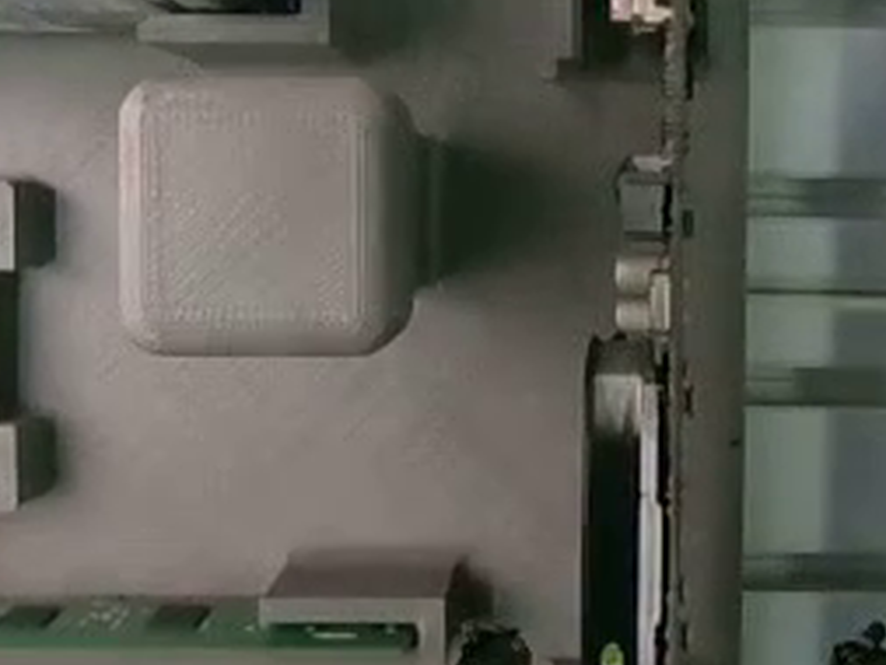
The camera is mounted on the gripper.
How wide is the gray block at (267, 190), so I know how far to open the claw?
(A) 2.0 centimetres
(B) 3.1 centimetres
B
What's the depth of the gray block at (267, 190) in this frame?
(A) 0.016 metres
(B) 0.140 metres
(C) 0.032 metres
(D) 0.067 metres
B
